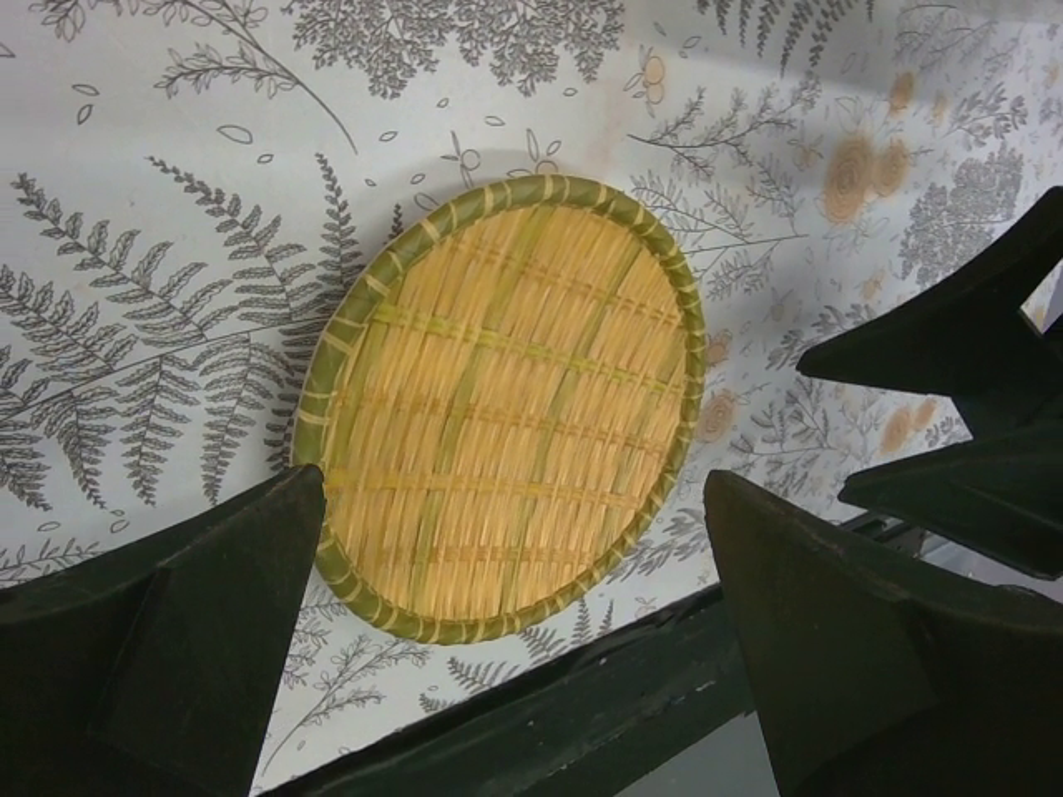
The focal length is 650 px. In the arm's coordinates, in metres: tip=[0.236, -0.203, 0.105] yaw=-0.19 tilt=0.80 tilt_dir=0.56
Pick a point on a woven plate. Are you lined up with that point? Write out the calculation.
Woven plate: pixel (500, 402)
Where the gripper would land if it went straight down: (374, 395)
Error right in the picture ~ 0.053 m
Error up in the picture ~ -0.015 m
Picture right, in the arm's axes = (cos(yaw), sin(yaw)) = (cos(-0.19), sin(-0.19)) = (0.982, -0.189)
Picture up, in the arm's axes = (-sin(yaw), cos(yaw)) = (0.189, 0.982)
Move = error right * picture right + error up * picture up = 0.053 * (0.982, -0.189) + (-0.015) * (0.189, 0.982) = (0.049, -0.025) m
Target = tip + move = (0.236, -0.203) + (0.049, -0.025) = (0.285, -0.228) m
Distance to move = sqrt(0.049**2 + (-0.025)**2) = 0.055 m
Lined up (within 0.02 m)? 0.055 >= 0.02, so no
